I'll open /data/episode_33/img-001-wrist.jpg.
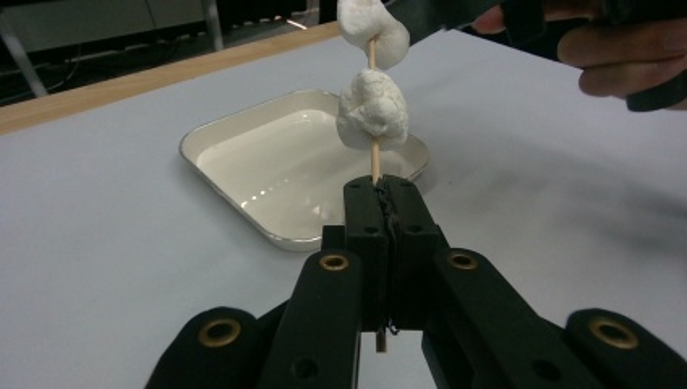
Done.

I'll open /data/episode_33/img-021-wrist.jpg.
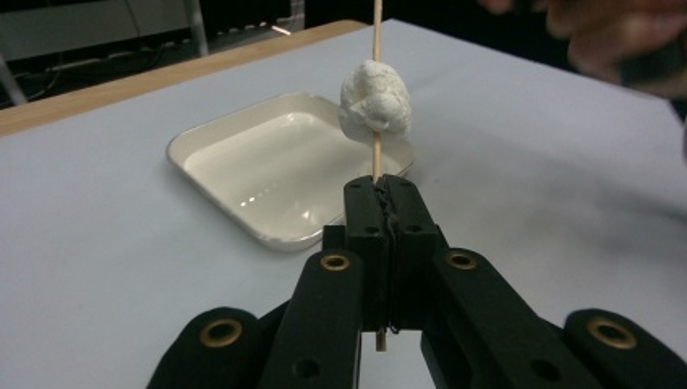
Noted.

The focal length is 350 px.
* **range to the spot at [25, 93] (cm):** 149.5
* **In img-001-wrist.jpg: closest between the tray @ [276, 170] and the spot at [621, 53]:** spot at [621, 53]
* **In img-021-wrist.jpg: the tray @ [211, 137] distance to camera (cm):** 29.1
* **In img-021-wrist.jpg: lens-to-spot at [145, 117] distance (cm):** 32.5
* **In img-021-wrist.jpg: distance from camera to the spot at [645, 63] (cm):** 15.9
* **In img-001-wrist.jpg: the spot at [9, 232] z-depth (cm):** 21.5
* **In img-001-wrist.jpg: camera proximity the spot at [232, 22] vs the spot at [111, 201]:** spot at [111, 201]
